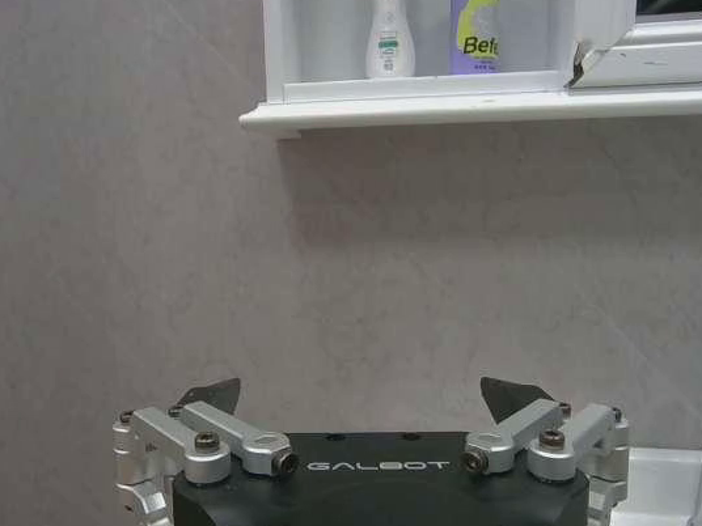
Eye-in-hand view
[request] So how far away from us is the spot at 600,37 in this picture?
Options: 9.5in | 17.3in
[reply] 17.3in
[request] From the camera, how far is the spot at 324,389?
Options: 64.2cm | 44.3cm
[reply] 64.2cm
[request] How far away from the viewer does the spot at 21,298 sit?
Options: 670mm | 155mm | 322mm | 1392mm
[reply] 670mm
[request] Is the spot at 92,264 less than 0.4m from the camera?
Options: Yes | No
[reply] No
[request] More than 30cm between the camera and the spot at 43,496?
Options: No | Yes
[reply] Yes
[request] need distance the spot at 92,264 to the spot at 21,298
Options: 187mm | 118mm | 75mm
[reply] 118mm
